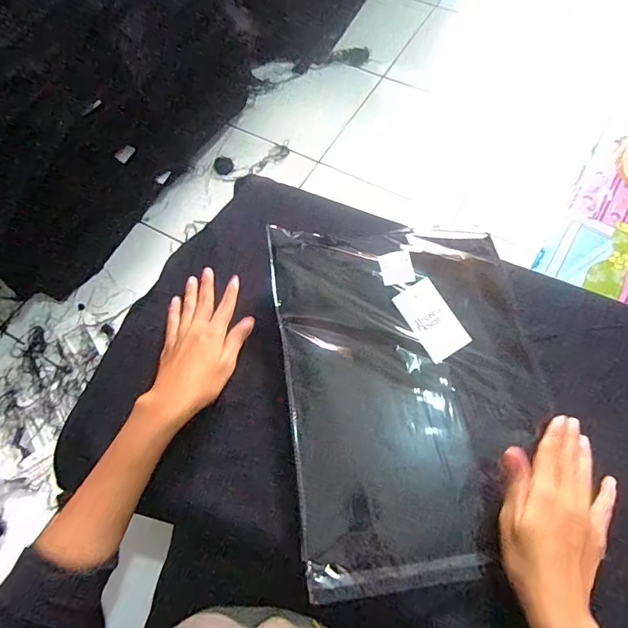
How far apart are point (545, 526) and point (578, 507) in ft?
0.137

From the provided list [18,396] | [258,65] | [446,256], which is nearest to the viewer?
[446,256]

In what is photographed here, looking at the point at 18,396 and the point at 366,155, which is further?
the point at 366,155

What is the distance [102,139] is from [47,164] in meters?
0.090

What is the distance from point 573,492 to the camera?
14.96 inches

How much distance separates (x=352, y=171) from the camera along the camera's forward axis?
91.5 cm

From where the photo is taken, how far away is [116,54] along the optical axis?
1.963ft

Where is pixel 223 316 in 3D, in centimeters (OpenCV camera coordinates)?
(-9.9, 0.2, 47.9)

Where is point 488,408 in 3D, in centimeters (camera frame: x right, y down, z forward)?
(17.2, 9.2, 42.9)

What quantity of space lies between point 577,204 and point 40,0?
908mm

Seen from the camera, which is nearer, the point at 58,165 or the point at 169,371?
the point at 169,371

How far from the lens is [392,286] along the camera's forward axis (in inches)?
18.18

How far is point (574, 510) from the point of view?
1.209ft

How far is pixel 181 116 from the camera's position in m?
0.784

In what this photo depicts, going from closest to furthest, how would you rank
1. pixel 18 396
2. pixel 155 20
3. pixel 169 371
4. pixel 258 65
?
pixel 169 371 → pixel 155 20 → pixel 18 396 → pixel 258 65

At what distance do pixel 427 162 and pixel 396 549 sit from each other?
2.547 ft

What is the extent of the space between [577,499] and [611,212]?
2.220 feet

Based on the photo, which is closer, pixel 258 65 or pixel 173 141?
pixel 173 141

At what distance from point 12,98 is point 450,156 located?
30.46 inches

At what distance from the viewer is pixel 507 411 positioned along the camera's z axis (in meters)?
0.429

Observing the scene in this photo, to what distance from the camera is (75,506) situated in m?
0.375

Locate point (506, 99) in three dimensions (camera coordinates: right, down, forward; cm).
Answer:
(44.0, -49.2, 100.1)

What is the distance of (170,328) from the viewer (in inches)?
18.48
